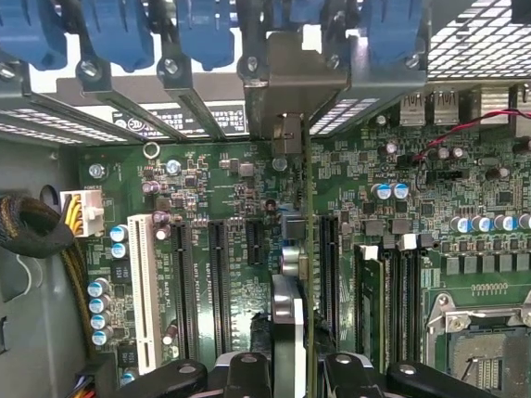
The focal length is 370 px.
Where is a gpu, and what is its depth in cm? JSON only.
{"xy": [289, 362], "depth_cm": 12.8}
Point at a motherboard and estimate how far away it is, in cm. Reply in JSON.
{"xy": [226, 232], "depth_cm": 20.3}
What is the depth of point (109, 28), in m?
0.08
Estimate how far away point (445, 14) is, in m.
0.10
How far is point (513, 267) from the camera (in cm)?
20.8
